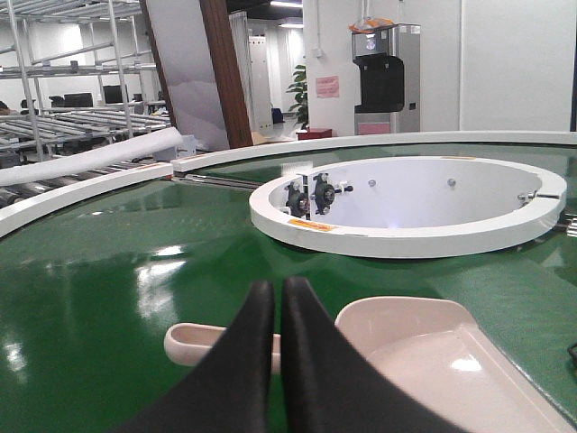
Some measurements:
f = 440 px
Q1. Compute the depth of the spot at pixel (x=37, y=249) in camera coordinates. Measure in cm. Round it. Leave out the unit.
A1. 80

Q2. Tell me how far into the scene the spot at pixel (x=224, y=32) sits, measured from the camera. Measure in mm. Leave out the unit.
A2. 1937

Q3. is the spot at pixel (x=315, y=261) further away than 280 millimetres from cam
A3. yes

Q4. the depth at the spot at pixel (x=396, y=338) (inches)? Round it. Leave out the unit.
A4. 17

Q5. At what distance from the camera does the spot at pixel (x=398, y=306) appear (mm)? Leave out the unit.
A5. 431

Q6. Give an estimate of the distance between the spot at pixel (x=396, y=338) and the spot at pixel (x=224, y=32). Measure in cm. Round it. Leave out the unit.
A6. 176

